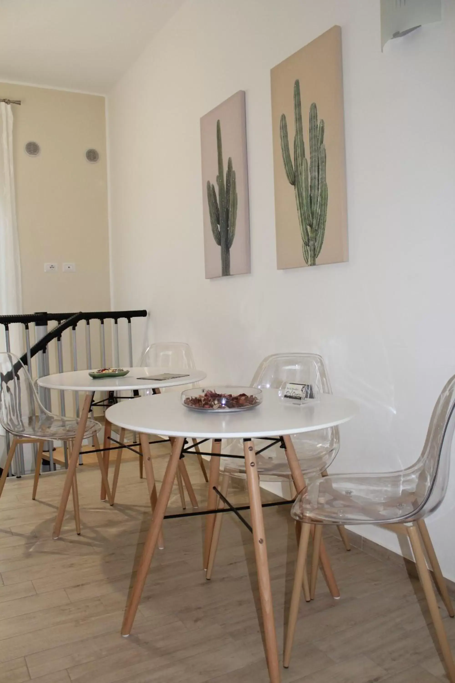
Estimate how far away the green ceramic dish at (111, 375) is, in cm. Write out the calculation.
Endpoints: (88, 375), (129, 372)
True size ≈ 19.4 cm
Apparent size = sqrt((129 - 88)^2 + (375 - 372)^2) = 41 px
Focal length ≈ 560 px
Depth = focal length * true size / apparent size = 560 * 19.4 / 41 = 265.0 cm
